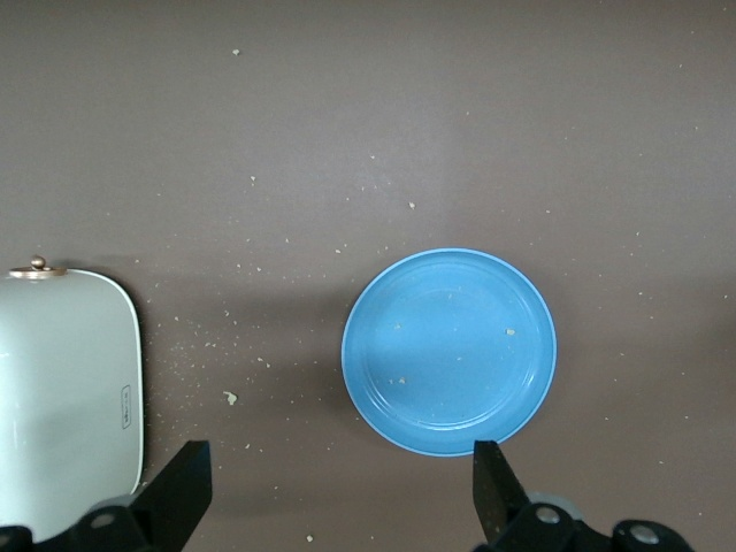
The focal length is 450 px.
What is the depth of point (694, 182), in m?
0.423
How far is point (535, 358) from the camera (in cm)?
42.4
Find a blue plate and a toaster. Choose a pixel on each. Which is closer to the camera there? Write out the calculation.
Blue plate: pixel (450, 352), depth ~ 42.9 cm
Toaster: pixel (64, 391), depth ~ 31.0 cm
Compare the depths: 31.0 < 42.9
Answer: toaster
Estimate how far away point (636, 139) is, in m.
0.417
